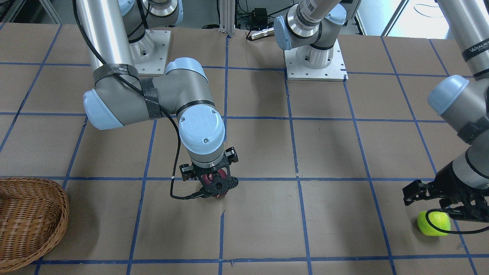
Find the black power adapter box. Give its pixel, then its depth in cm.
(258, 18), 223.9 cm
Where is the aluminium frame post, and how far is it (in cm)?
(227, 21), 114.5 cm
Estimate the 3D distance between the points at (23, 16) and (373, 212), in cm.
313.5
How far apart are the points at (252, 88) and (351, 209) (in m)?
0.559
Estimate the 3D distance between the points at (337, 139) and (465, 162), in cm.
45.3
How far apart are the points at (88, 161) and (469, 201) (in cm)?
100.8
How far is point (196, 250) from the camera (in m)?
0.744
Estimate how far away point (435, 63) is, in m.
1.155
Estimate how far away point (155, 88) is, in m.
0.479
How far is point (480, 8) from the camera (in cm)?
52.0
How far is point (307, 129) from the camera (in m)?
0.957
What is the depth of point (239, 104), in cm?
99.9
